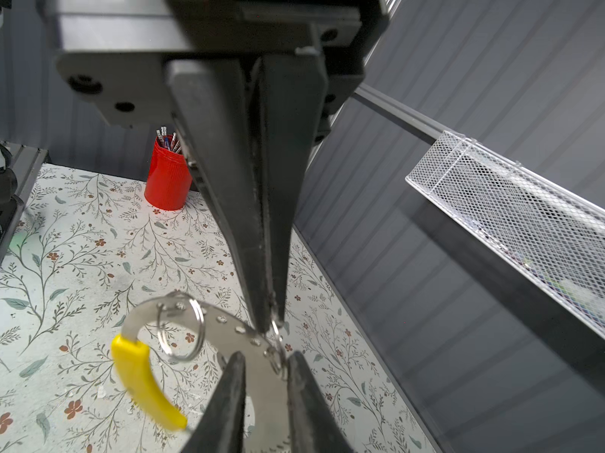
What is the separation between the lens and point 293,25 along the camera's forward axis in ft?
0.242

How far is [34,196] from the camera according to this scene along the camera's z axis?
44.6 cm

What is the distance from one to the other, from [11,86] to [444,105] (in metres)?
0.968

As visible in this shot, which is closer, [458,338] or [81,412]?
[81,412]

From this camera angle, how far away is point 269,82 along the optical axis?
0.070m

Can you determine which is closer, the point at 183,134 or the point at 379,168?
the point at 183,134

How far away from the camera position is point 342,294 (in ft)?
2.625

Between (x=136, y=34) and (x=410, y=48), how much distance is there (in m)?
0.828

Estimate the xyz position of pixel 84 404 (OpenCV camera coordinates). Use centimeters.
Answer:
(-27.3, 21.0, 28.8)

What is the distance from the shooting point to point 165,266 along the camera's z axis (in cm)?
50.1

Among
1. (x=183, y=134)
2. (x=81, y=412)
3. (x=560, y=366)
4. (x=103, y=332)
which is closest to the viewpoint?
(x=183, y=134)

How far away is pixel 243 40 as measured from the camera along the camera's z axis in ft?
0.220

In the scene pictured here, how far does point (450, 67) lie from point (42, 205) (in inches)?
36.54

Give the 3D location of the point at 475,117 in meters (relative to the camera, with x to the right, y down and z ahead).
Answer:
(0.359, -0.217, 0.590)

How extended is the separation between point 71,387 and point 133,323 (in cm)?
33.4

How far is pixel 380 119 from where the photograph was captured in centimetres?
75.3

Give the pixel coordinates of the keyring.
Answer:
[132, 364]

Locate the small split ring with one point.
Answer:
(202, 327)

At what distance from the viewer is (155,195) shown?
0.604 metres
